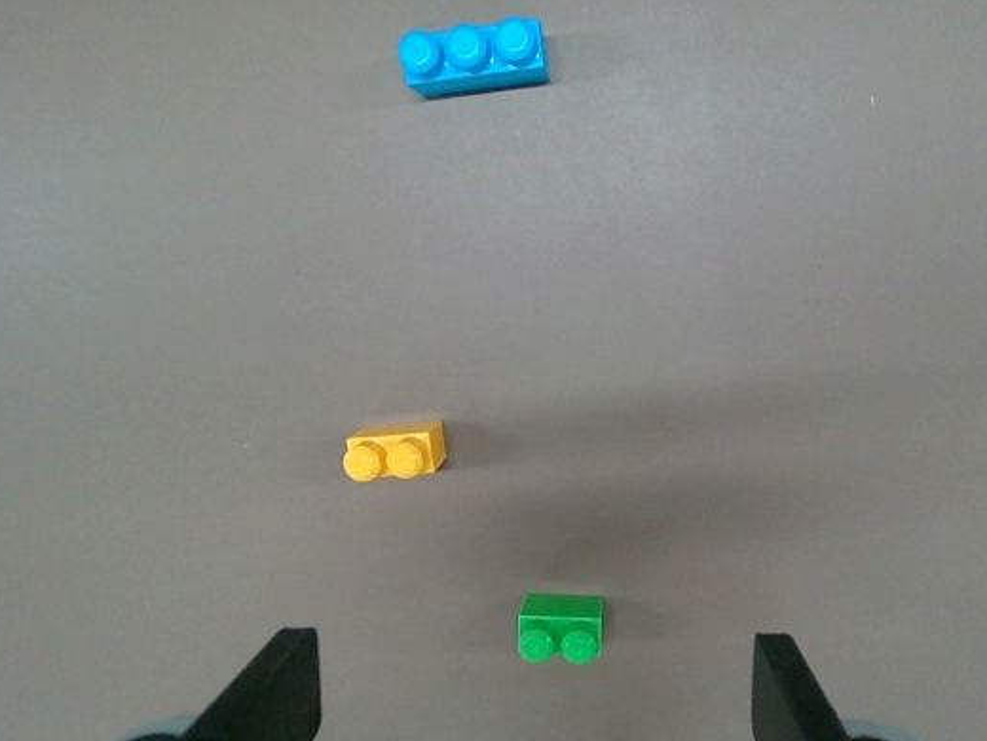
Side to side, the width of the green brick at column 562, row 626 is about 6 cm.
